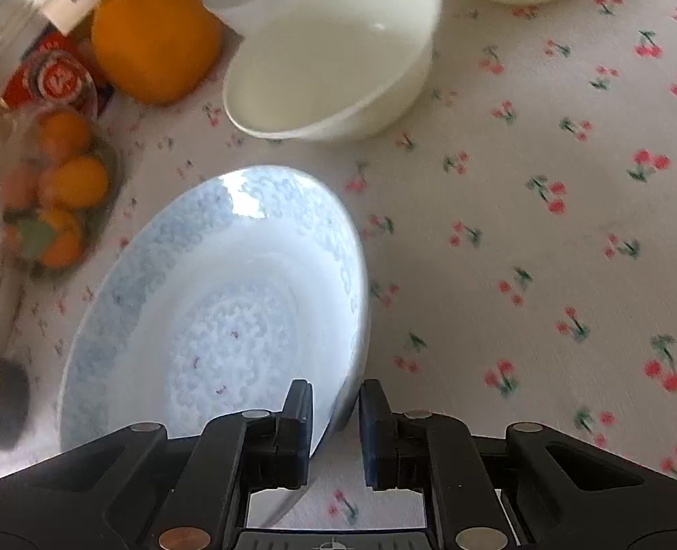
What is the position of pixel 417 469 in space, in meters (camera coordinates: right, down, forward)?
(0.015, 0.037, 0.091)

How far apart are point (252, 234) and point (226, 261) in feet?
0.053

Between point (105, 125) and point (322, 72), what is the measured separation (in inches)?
8.41

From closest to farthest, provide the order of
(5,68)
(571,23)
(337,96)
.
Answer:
1. (571,23)
2. (337,96)
3. (5,68)

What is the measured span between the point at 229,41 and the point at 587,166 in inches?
10.66

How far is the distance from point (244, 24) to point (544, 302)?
0.228 metres

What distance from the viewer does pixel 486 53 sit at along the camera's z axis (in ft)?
0.707

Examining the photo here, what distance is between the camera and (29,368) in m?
0.309

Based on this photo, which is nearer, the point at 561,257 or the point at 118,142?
the point at 561,257

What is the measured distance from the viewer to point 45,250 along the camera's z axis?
0.973 feet

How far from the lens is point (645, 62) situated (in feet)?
0.562

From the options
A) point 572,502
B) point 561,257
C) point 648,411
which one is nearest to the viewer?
point 572,502

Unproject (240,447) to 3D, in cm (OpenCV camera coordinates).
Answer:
(-1.7, 3.0, 8.3)

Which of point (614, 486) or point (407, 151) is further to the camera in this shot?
point (407, 151)

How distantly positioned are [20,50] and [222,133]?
18.5 centimetres

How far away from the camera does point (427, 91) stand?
22.4 centimetres

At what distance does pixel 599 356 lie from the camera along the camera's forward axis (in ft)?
0.472

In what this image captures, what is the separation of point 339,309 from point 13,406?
0.265 metres

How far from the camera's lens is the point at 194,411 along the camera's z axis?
0.590 ft

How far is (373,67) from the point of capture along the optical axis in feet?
0.808

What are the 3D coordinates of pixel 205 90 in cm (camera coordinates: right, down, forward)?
(-9.0, -12.5, 32.1)

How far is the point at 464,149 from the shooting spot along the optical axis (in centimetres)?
20.1

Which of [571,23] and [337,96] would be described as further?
[337,96]
